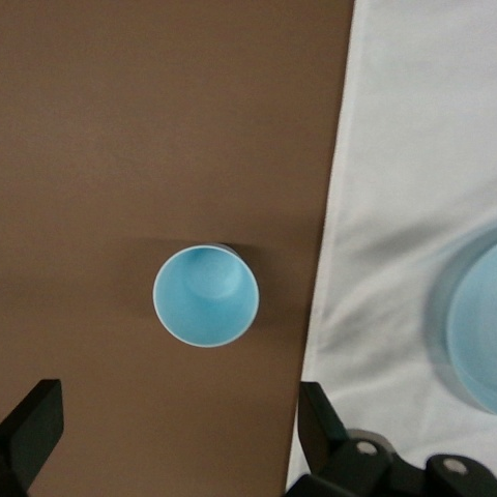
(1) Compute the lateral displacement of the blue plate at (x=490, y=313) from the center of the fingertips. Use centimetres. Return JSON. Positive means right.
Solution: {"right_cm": 26.1}
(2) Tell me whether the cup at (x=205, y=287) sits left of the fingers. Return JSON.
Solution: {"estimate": false}
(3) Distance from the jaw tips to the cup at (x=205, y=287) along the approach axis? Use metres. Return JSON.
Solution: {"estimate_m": 0.210}
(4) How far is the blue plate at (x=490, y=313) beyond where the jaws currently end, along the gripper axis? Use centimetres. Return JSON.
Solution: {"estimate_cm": 18.7}
